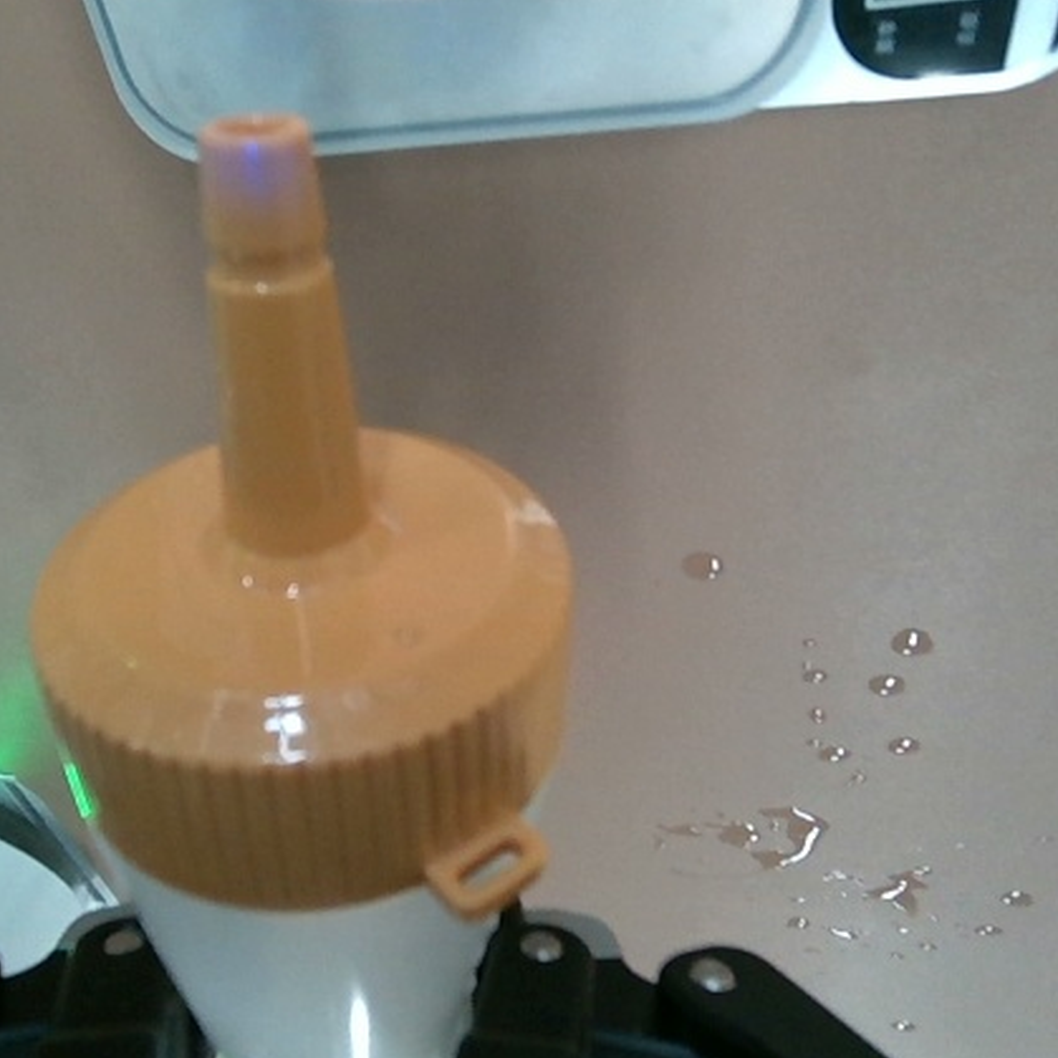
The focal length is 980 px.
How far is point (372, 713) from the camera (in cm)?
7.3
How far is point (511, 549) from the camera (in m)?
0.086
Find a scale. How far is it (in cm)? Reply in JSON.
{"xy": [667, 13], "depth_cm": 17.9}
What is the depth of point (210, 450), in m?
0.098
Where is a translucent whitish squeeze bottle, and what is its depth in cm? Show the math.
Pixel: (299, 640)
Opposite edges: (37, 597), (566, 636)
Apparent size = sqrt((566 - 37)^2 + (636 - 597)^2) = 530 px
Physical size: about 4.5 cm
Distance = focal length * physical size / apparent size = 980 * 4.5 / 530 = 8.3 cm
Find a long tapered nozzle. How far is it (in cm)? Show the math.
Pixel: (294, 470)
Opposite edges: (266, 118), (300, 551)
Apparent size = sqrt((300 - 266)^2 + (551 - 118)^2) = 434 px
Physical size: about 3.4 cm
Distance = focal length * physical size / apparent size = 980 * 3.4 / 434 = 7.7 cm
